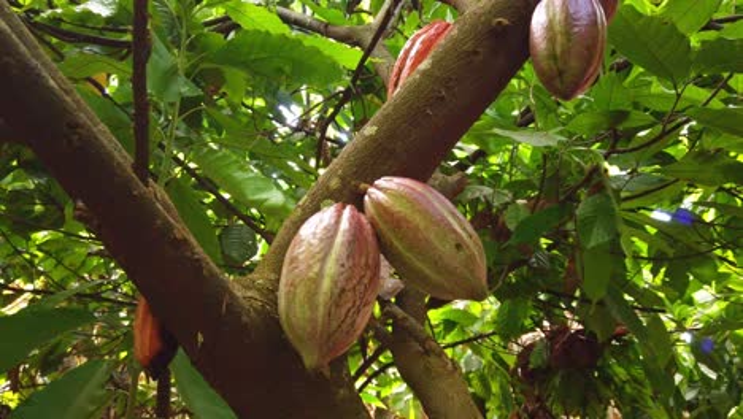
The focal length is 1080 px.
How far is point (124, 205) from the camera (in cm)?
110.0
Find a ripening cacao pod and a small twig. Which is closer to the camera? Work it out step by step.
Ripening cacao pod: pixel (329, 284), depth: about 111.6 cm
Small twig: pixel (78, 35), depth: about 184.0 cm
Comparison: 111.6 < 184.0
Closer: ripening cacao pod
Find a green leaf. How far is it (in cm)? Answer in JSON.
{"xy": [278, 59], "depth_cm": 151.9}
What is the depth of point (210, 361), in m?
1.17
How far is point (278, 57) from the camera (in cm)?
151.7
